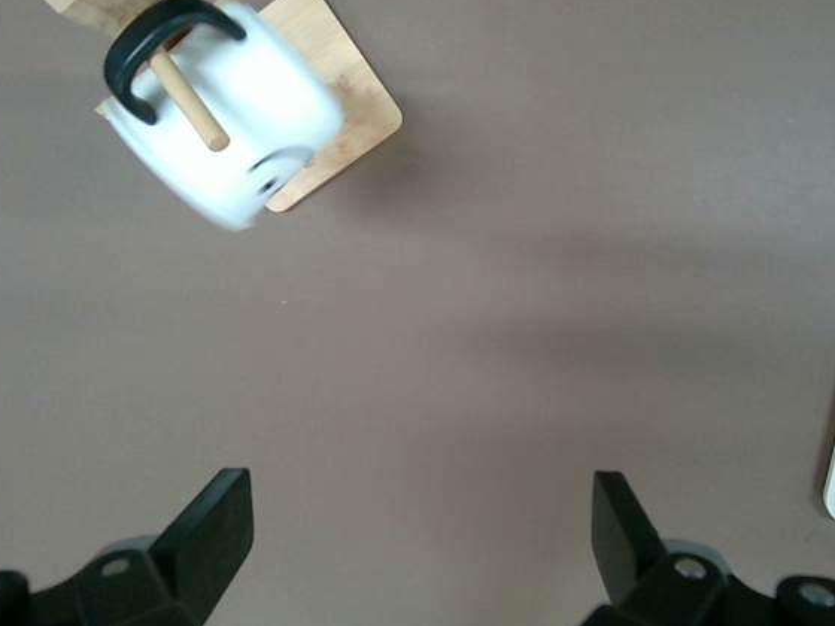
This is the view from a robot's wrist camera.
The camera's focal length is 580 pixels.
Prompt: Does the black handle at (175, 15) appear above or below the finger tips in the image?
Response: Above.

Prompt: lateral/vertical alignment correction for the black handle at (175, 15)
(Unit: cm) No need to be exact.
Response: Left 11 cm, up 17 cm.

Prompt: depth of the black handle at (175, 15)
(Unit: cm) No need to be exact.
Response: 25 cm.

